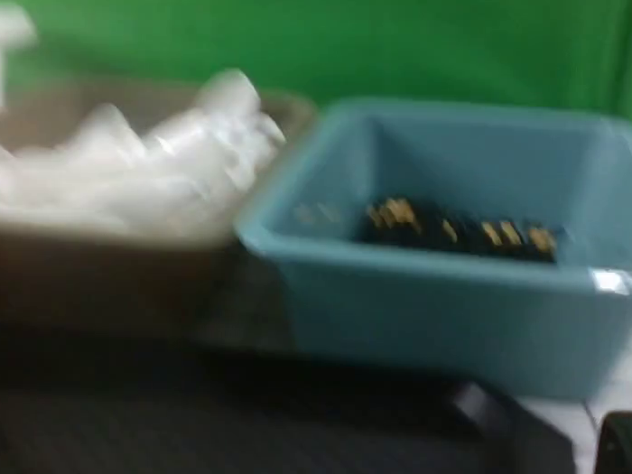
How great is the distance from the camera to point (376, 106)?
0.667 m

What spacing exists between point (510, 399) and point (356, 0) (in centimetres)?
36.9

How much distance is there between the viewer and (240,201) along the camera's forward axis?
18.38 inches

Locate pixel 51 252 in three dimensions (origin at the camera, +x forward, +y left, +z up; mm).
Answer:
(442, 140, -8)

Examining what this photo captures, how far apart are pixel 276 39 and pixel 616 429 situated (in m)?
0.607

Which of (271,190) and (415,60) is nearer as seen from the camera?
(271,190)

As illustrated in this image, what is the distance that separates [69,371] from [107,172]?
0.147 m

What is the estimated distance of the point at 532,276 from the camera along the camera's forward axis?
1.239 feet

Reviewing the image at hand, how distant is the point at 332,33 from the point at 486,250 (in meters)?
0.218

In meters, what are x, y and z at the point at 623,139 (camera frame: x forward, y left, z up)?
(0.594, -0.226, 0.072)

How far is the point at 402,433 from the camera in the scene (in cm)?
40.7

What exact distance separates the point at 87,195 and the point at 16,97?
0.566 feet

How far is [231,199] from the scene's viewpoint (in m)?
0.468

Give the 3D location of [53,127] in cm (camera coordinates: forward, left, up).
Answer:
(65.6, 20.4, 8.5)

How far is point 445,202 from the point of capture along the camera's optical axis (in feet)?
2.214

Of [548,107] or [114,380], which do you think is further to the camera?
[548,107]

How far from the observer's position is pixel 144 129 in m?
0.703

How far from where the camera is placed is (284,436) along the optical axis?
0.404 m

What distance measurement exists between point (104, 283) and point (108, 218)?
36 mm

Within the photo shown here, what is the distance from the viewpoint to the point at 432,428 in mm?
410

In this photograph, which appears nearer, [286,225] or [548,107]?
[286,225]
